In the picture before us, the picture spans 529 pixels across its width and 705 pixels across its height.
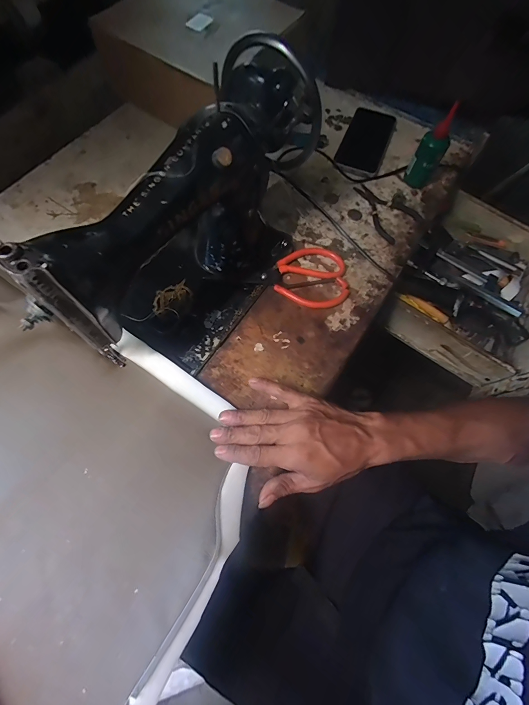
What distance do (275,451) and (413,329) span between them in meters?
0.371

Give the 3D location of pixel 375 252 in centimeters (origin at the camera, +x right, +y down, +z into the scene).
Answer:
(17.2, -15.5, 48.1)

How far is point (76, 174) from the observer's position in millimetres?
503

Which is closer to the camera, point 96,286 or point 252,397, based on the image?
point 96,286

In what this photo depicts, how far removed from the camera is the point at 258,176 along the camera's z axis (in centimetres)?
34.8

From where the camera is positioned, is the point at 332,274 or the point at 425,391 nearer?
the point at 332,274

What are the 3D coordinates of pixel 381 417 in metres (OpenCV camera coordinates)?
(0.130, 0.072, 0.347)

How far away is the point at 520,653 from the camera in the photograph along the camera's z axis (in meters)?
0.190

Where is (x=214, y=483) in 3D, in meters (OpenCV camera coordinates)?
(-0.053, 0.141, 0.333)

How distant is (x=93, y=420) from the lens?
36.1 cm

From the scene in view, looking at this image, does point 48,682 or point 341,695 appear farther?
point 341,695

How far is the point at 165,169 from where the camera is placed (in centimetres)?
28.2

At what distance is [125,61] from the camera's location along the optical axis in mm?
491

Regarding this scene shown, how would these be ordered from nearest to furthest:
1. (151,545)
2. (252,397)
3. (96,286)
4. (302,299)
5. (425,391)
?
(96,286) → (151,545) → (252,397) → (302,299) → (425,391)

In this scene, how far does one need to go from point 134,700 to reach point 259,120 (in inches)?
21.15

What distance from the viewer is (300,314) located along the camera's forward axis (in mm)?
432

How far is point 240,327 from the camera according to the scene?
424 mm

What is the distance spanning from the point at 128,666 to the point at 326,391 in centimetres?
32.3

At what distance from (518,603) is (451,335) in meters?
0.394

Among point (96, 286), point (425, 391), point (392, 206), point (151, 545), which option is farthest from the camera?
point (425, 391)

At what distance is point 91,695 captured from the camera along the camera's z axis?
0.857 feet

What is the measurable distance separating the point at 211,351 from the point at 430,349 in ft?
1.347

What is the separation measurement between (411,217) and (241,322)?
1.098 feet
